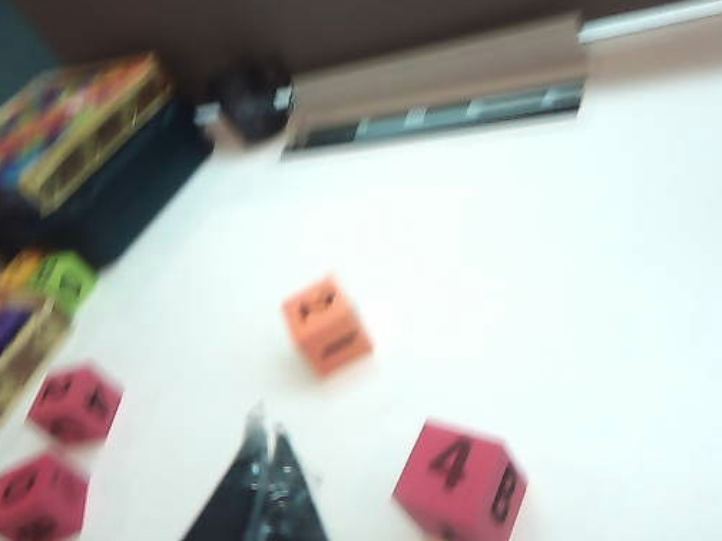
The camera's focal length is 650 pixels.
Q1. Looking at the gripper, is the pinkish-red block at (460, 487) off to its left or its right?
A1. Right

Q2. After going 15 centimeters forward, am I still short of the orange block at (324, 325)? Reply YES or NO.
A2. YES

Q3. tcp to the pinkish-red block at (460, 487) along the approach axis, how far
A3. Approx. 15.7 centimeters

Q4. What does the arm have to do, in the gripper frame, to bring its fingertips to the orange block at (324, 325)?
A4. Left: 0.2 centimeters / down: 25.9 centimeters / forward: 30.5 centimeters

